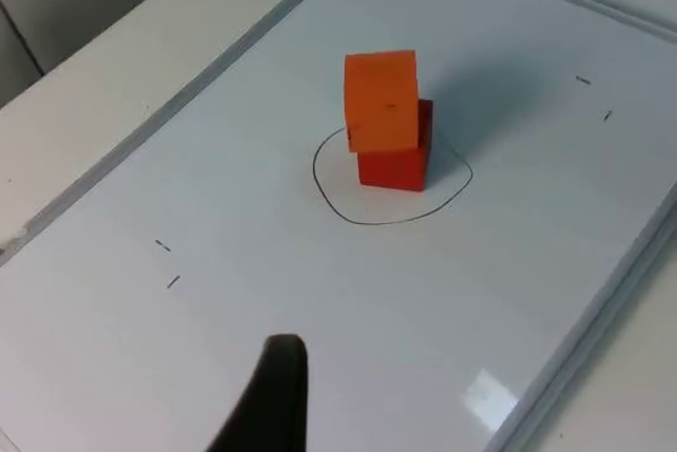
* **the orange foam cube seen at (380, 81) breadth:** 0.048 m.
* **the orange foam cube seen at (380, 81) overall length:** 0.068 m.
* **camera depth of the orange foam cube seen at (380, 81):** 0.504 m.
